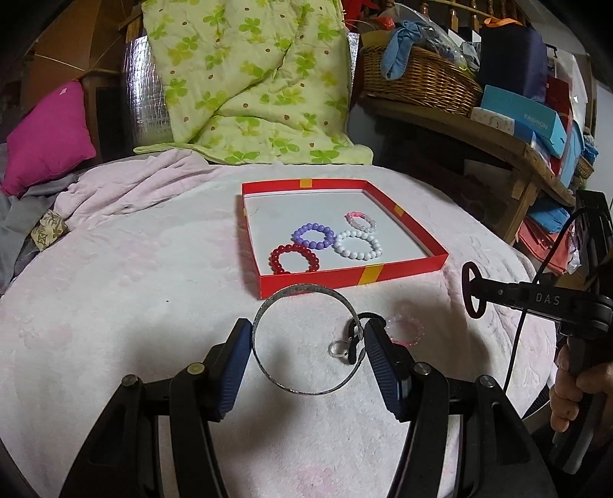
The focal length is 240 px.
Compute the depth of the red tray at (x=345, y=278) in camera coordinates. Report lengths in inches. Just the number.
10
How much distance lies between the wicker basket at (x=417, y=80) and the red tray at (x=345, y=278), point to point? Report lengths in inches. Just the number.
29
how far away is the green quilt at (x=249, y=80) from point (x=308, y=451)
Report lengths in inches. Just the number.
39
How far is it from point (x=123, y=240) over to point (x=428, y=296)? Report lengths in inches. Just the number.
18
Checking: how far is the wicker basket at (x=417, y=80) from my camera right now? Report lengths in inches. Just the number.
20
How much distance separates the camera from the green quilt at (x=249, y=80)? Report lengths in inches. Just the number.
26
